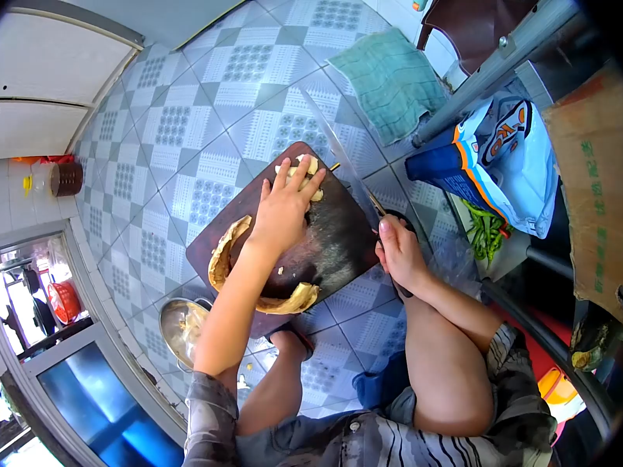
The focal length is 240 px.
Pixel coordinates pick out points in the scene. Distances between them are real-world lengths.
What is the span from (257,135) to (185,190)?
27.3 cm

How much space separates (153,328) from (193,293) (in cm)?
31.8

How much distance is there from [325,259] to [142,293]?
77.9 cm

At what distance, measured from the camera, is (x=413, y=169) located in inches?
16.96

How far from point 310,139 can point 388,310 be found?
48.1 centimetres

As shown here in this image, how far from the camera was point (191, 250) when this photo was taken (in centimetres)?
47.3

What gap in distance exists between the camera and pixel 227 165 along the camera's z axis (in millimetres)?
605

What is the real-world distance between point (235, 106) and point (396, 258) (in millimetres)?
563

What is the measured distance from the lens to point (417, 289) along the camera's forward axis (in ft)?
1.044

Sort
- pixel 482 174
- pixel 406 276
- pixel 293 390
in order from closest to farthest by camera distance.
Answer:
pixel 482 174
pixel 406 276
pixel 293 390

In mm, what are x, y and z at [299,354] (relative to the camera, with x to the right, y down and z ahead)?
(-27, 322, 580)

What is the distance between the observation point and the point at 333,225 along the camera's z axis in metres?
0.420

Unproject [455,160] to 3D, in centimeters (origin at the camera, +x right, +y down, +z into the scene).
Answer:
(21.3, -10.7, 29.7)

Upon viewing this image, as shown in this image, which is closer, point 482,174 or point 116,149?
point 482,174

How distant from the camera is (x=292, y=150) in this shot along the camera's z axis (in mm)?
406

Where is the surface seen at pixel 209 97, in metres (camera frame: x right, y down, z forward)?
(-0.293, -0.407, 0.578)

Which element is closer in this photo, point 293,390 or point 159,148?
point 293,390

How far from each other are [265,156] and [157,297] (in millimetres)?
647

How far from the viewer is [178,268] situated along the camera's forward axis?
690mm

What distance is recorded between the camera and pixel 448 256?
0.523m

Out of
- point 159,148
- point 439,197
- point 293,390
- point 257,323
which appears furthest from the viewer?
point 159,148

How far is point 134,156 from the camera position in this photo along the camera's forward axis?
0.656 metres

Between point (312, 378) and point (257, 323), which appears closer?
point (257, 323)
